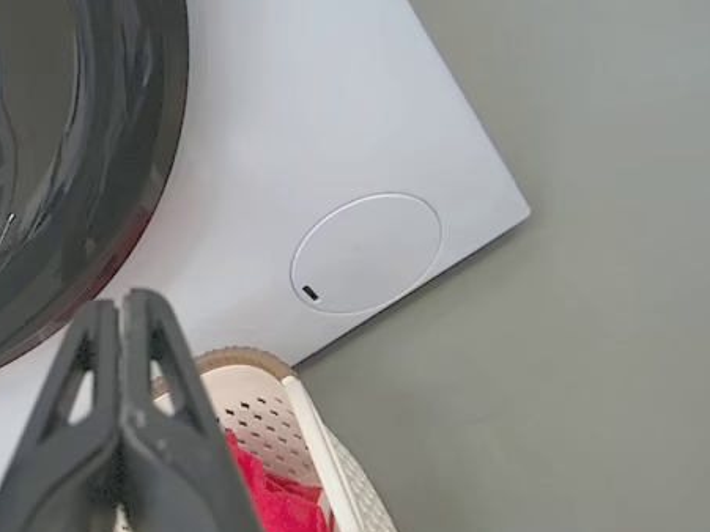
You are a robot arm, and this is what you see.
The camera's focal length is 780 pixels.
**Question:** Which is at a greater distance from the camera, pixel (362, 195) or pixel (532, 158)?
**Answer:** Pixel (532, 158).

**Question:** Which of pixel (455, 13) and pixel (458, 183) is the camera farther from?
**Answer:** Pixel (455, 13).

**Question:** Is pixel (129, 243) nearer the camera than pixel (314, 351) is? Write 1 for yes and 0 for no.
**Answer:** 1

